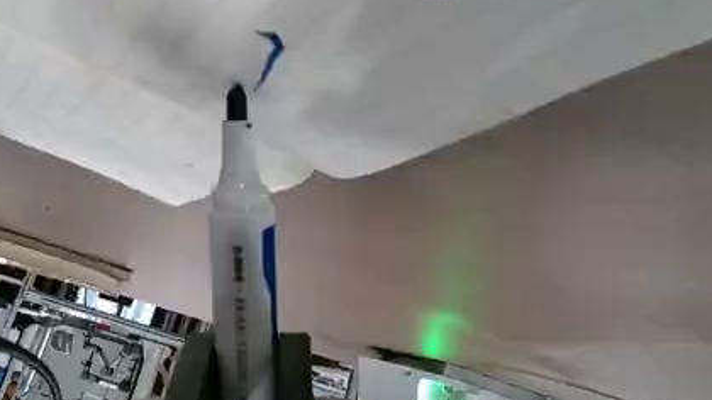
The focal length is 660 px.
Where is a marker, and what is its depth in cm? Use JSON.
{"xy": [243, 212], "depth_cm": 13.2}
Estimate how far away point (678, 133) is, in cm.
13.1
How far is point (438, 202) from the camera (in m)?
0.217
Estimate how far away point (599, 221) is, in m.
0.190
